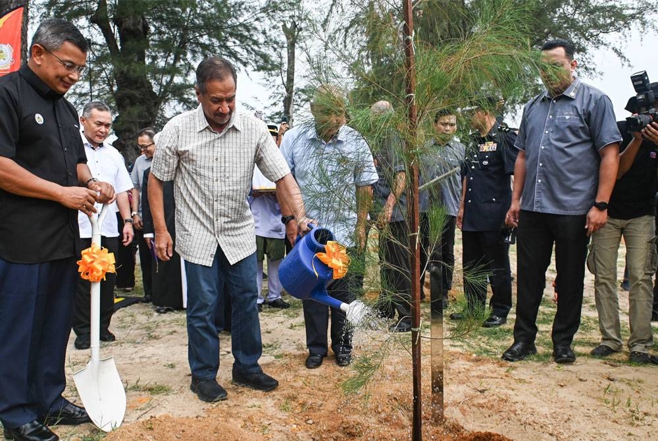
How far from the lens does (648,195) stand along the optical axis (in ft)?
12.9

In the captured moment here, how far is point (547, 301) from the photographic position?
604 centimetres

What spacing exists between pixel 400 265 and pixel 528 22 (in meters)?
1.33

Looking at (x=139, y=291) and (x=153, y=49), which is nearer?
(x=139, y=291)

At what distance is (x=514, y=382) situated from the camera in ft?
11.4

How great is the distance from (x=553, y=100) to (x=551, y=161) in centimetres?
44

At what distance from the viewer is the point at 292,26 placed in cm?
256

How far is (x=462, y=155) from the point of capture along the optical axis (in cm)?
249

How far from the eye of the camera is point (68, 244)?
2.89 metres

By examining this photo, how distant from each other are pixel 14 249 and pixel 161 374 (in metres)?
1.48

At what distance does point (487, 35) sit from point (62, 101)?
2258mm

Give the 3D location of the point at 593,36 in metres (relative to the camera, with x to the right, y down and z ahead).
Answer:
(4.62, -3.21, 9.59)

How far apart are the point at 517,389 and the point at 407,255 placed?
3.99 ft

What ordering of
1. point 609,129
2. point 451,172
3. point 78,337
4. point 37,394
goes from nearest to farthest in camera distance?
point 451,172
point 37,394
point 609,129
point 78,337

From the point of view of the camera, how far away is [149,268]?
6496 millimetres

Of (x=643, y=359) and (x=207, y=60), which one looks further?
(x=643, y=359)

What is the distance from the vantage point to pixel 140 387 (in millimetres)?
3508

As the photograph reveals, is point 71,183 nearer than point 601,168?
Yes

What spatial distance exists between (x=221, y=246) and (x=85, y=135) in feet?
7.55

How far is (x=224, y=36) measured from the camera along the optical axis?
38.0 feet

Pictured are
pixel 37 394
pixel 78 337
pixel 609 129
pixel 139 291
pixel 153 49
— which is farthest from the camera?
pixel 153 49

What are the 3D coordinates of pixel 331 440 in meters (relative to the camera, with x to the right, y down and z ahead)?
(0.01, 1.12, 2.81)

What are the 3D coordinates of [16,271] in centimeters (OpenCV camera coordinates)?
(-153, 25, 270)
